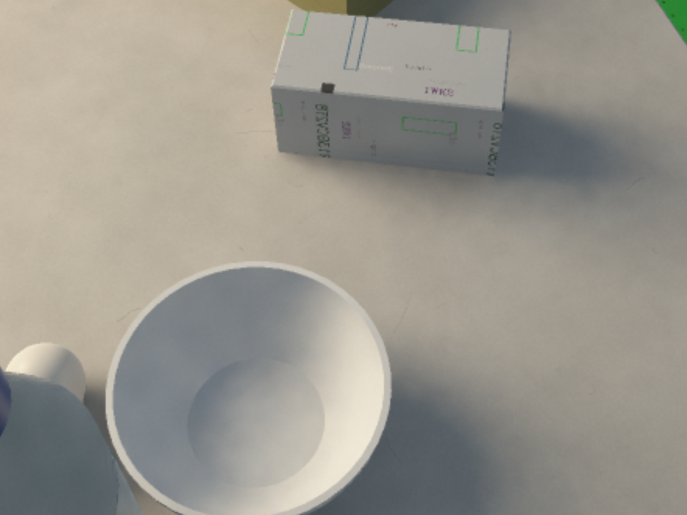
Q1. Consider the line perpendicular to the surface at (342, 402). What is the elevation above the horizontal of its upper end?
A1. 47 degrees

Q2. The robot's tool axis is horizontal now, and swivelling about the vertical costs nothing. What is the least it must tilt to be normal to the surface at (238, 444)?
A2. 90 degrees

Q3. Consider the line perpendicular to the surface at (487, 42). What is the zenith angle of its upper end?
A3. 0 degrees

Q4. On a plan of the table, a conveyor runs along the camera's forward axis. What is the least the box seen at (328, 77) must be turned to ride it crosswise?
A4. 9 degrees

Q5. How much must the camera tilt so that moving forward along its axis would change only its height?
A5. 32 degrees

